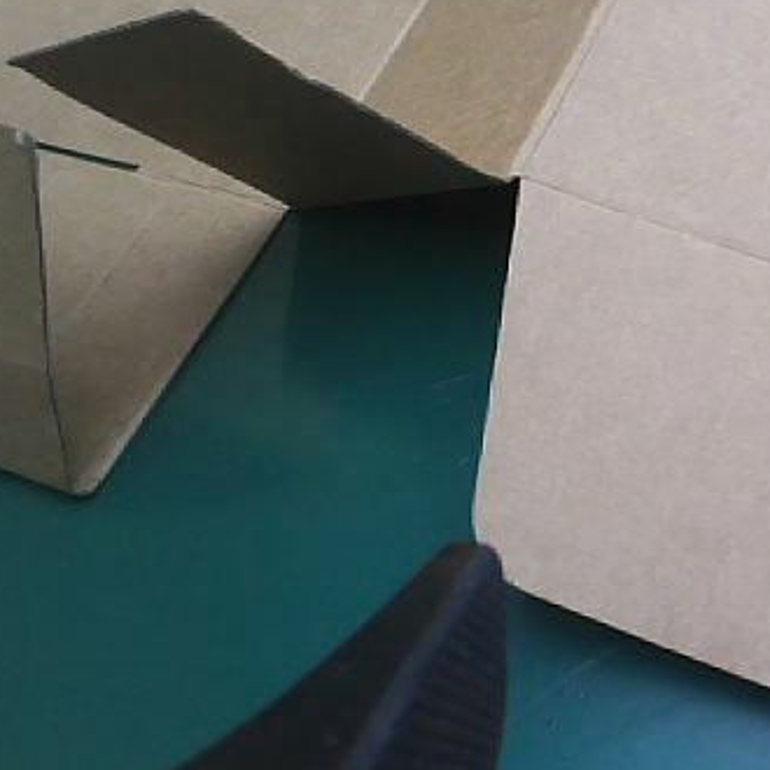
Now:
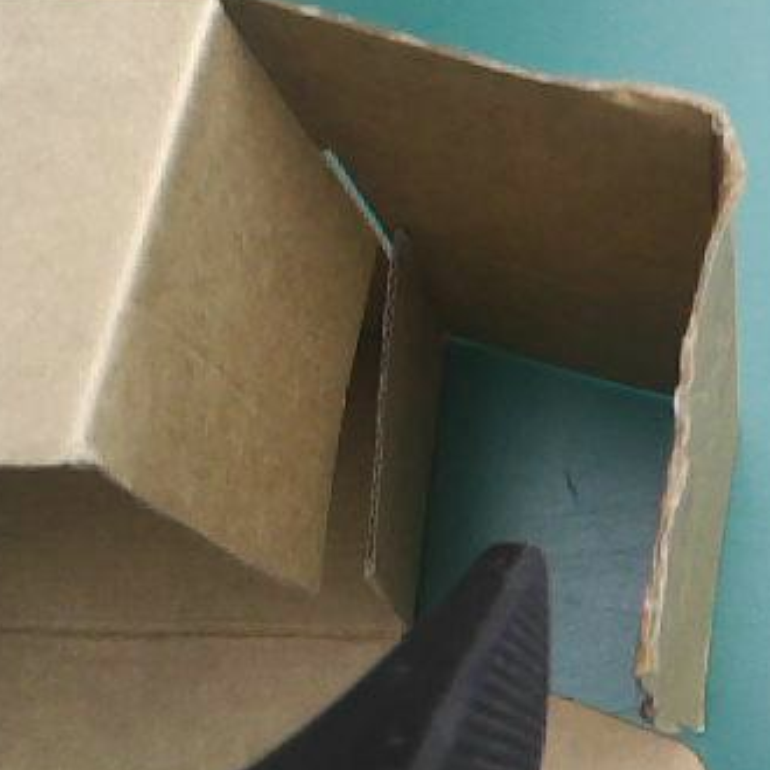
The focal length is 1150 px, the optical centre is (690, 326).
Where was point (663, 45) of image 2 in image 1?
out of view
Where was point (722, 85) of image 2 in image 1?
out of view
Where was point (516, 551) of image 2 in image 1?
on the gripper
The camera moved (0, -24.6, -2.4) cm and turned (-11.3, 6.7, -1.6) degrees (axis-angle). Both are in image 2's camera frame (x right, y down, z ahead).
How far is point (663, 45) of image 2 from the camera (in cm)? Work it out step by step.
Match in image 1: out of view, so can't triangulate
Depth by eye ~ 43.7 cm
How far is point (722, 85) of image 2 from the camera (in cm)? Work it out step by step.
Match in image 1: out of view, so can't triangulate
Depth by eye ~ 42.8 cm
